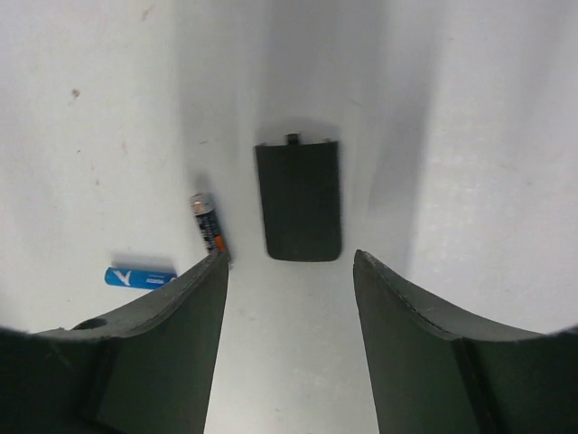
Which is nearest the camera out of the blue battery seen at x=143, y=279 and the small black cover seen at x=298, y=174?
The small black cover
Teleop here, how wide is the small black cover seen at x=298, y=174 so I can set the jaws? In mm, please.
37 mm
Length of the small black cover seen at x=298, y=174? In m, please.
0.060 m
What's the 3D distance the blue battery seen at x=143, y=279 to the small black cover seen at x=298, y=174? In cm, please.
10.9 cm
